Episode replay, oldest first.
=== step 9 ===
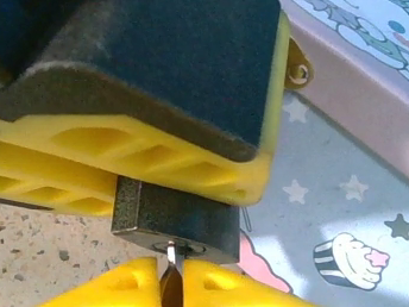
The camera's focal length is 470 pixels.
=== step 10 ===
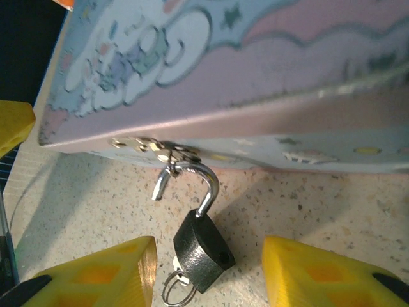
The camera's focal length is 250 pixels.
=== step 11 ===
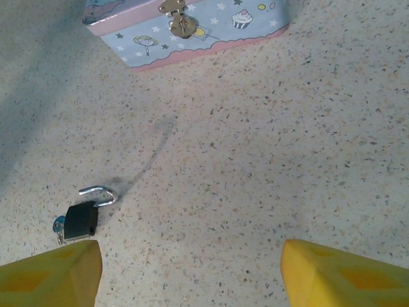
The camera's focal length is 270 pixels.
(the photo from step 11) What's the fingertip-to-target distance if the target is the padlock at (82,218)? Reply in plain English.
From the end effector fingertips to the padlock at (82,218) it is 17.6 cm.
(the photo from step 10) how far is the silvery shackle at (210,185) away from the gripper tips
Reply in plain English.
From the end effector fingertips to the silvery shackle at (210,185) it is 2.6 cm.
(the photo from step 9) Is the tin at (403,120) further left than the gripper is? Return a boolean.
False
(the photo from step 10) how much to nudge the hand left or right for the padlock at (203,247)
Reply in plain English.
The horizontal offset in the image from the tool tip to the padlock at (203,247) is 0.2 cm left.
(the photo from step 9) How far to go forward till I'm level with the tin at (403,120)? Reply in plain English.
The remaining forward travel before the fingers are even with the tin at (403,120) is 2.3 cm.
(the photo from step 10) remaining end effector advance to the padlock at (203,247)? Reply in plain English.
The along-axis distance from the fingertips to the padlock at (203,247) works out to 1.4 cm.
